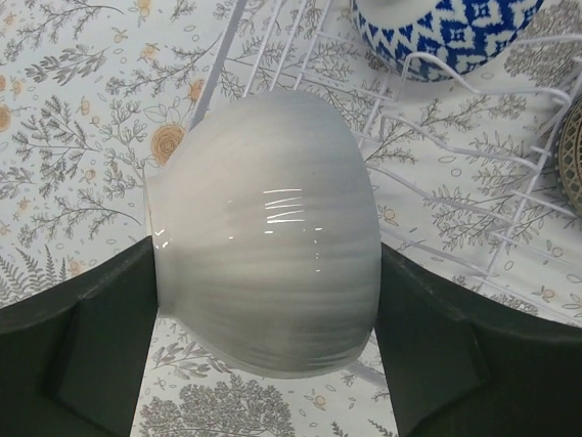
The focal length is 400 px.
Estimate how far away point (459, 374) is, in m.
0.076
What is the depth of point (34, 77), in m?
0.421
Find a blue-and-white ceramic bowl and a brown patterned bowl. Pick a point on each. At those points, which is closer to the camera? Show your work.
Blue-and-white ceramic bowl: at (455, 5), depth ≈ 19.4 cm
Brown patterned bowl: at (578, 148), depth ≈ 21.7 cm
Depths: 19.4 < 21.7
Closer to the camera: blue-and-white ceramic bowl
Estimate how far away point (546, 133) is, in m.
0.266
